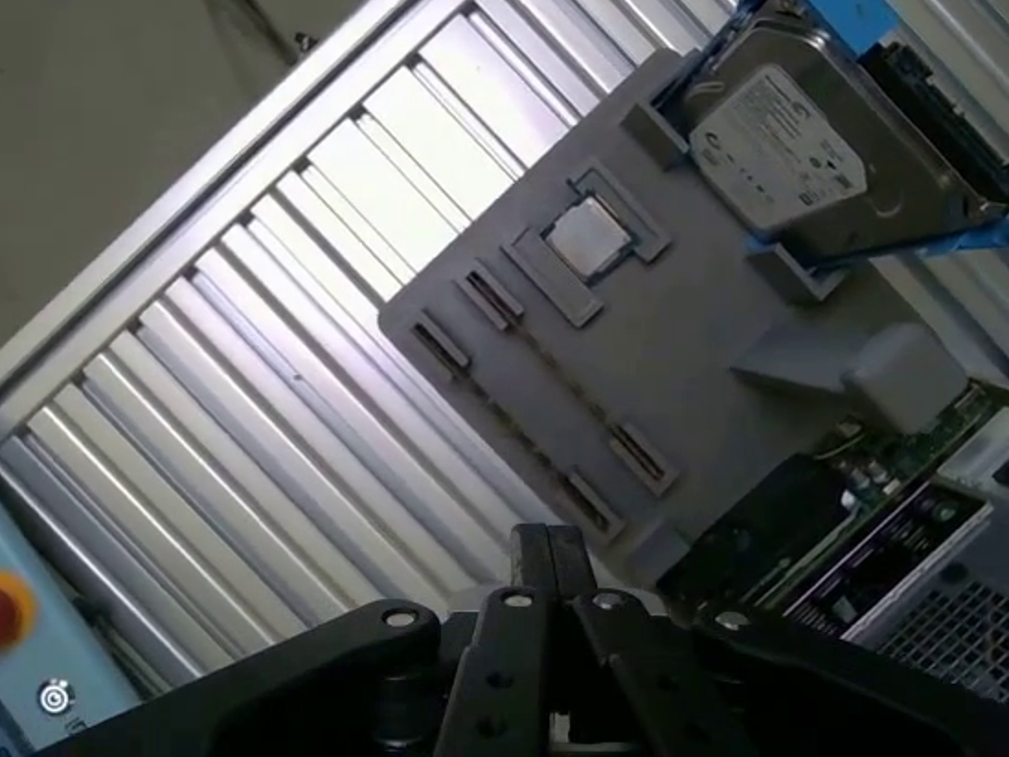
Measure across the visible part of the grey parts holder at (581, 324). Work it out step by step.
Real span ~ 16.6 cm
Edges: (506, 459), (747, 235)
Apparent span = sqrt((747 - 506)**2 + (459 - 235)**2) = 329 px
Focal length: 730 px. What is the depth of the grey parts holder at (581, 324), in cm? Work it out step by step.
Distance from the camera = focal length * real span / apparent span = 730 * 16.6 / 329 = 36.8 cm
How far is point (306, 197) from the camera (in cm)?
37.1
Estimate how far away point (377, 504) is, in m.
0.373
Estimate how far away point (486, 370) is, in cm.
36.4
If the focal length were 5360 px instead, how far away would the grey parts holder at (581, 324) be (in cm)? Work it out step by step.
Distance from the camera = focal length * real span / apparent span = 5360 * 16.6 / 329 = 270.4 cm
